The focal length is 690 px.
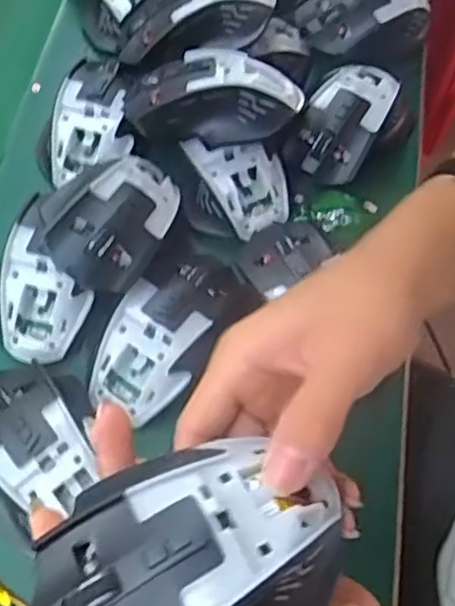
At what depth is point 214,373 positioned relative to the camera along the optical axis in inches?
11.43

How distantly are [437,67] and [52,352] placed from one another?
106.4 cm

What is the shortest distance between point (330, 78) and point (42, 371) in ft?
0.944

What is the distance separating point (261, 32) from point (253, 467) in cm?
34.3

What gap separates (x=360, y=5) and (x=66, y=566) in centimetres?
43.8

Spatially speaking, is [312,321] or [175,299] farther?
[175,299]

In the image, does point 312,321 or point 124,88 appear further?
point 124,88

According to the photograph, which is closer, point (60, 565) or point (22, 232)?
point (60, 565)

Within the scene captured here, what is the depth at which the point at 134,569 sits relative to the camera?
0.235 metres

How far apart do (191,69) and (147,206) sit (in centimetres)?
9.9

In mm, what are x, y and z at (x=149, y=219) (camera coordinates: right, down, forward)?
(-48, -51, 416)

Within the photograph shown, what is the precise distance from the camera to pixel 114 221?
1.330 ft

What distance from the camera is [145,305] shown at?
41.1cm

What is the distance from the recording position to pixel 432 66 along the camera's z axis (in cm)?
124.8

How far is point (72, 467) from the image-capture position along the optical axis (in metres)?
0.374

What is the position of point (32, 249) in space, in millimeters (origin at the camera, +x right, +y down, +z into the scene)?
(-122, -34, 425)

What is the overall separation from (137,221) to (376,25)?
0.799 feet

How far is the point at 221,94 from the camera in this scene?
1.398 feet

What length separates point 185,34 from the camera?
0.467 metres

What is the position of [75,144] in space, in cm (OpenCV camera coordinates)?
(-10.6, -11.1, 47.3)

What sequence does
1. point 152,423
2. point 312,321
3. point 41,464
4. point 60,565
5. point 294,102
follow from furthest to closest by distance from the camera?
point 294,102 → point 152,423 → point 41,464 → point 312,321 → point 60,565

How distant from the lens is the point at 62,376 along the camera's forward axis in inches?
16.54

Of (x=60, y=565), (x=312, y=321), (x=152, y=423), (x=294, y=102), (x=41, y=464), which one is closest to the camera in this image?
(x=60, y=565)
